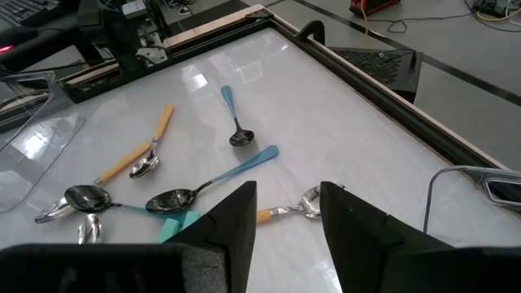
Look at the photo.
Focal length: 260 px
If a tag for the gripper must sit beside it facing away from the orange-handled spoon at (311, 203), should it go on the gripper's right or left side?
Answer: left
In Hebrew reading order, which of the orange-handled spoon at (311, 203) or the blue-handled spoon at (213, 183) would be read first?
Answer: the orange-handled spoon
